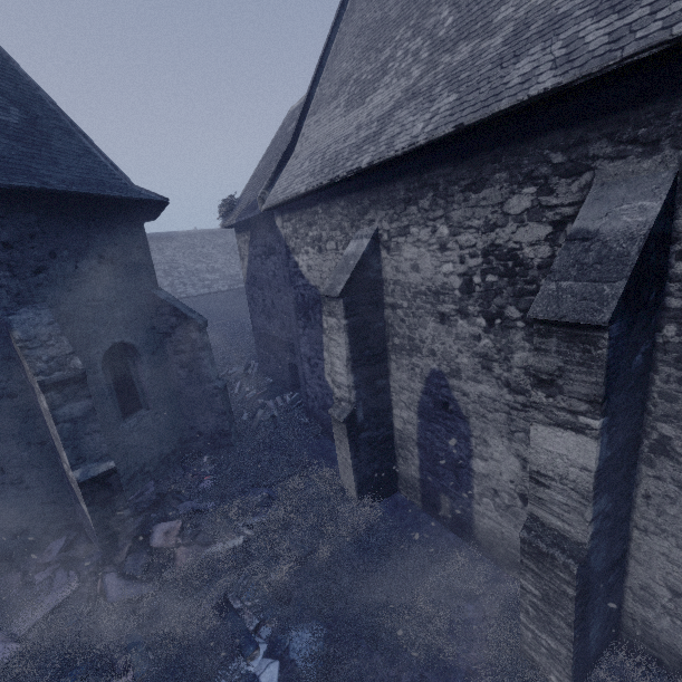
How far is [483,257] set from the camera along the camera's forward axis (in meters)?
5.03

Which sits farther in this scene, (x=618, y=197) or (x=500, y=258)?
(x=500, y=258)

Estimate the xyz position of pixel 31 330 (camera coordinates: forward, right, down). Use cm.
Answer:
(636, -551, -18)

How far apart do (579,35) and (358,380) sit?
5637mm

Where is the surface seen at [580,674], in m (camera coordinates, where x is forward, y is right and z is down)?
(4.13, 2.76, 3.83)

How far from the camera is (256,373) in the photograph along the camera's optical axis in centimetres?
1696

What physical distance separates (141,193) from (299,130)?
480 cm

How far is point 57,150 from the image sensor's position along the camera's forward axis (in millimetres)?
7557

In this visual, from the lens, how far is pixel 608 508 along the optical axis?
3769 millimetres

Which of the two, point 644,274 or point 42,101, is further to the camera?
point 42,101

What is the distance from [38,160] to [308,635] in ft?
32.2

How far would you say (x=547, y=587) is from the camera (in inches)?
155

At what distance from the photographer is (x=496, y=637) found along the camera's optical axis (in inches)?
188

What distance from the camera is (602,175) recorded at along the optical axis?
3670 millimetres

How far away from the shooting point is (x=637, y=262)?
3027mm

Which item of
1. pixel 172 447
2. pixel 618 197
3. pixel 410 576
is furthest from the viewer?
pixel 172 447

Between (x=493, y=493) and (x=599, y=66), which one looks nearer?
(x=599, y=66)

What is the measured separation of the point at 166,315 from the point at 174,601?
6.26m

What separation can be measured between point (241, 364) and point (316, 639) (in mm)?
14370

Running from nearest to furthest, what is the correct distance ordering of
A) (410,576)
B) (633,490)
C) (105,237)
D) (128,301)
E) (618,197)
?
(618,197) < (633,490) < (410,576) < (105,237) < (128,301)

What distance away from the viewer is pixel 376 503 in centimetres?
736

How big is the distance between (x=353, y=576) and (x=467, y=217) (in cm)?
598

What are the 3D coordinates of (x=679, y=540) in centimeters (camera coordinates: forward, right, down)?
(386, 364, 215)
